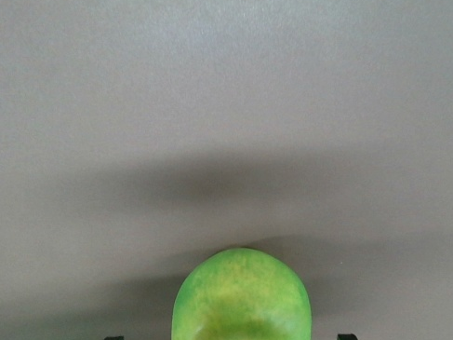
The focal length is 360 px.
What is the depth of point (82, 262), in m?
0.235
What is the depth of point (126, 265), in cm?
23.7
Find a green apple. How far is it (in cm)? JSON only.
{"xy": [241, 314], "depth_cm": 17.5}
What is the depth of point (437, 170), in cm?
22.1
